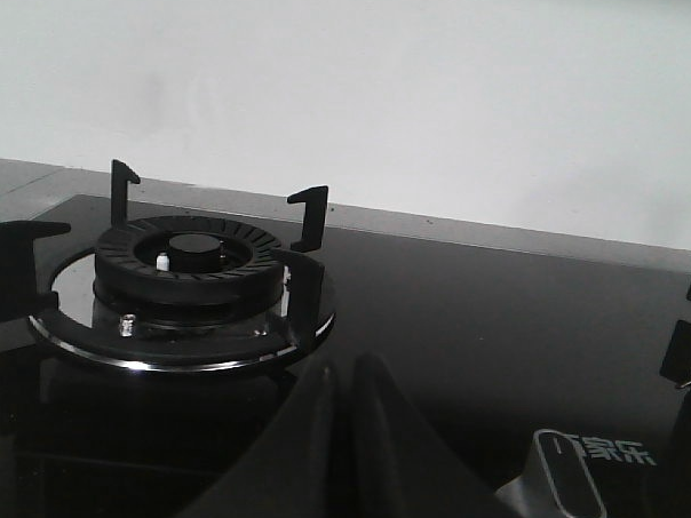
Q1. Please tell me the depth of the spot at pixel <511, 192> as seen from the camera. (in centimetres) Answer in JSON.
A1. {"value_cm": 60.3}

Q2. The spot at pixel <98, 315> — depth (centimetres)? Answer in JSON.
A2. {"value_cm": 30.8}

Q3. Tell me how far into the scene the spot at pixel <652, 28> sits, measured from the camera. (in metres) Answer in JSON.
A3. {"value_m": 0.540}

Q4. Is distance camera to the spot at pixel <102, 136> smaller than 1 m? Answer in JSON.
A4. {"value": true}

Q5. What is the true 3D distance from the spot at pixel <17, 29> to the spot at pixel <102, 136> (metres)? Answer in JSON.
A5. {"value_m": 0.126}

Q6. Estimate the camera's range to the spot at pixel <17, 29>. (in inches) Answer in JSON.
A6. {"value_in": 21.8}

